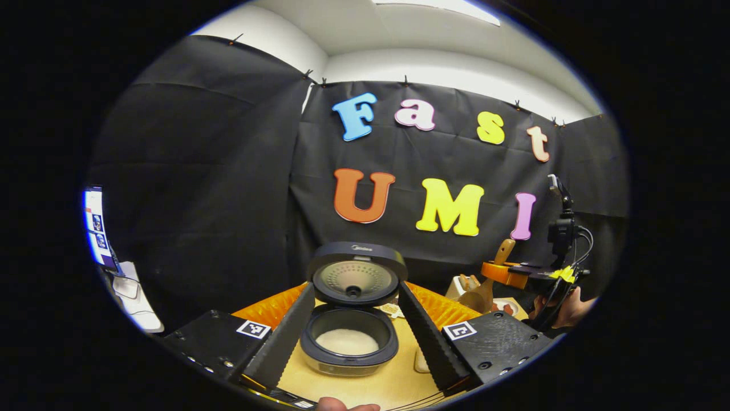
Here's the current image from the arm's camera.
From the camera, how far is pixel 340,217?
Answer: 97.6 cm
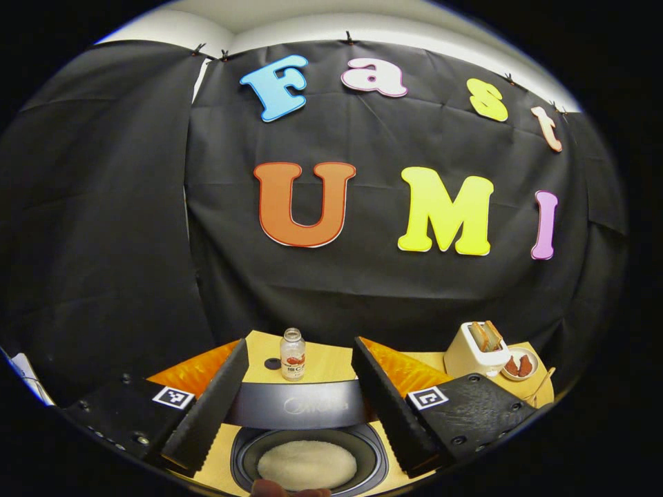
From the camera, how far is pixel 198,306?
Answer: 70.9 cm
